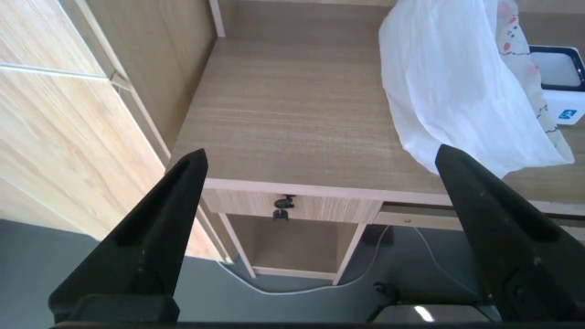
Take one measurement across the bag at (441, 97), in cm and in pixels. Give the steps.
Actual size ≈ 21.8 cm
Edge pixels: (392, 116), (533, 63)
Size in pixels = √((533 − 392)² + (116 − 63)²) = 151 px
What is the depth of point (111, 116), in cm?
41.9
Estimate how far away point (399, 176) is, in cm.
41.1
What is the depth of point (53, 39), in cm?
32.3
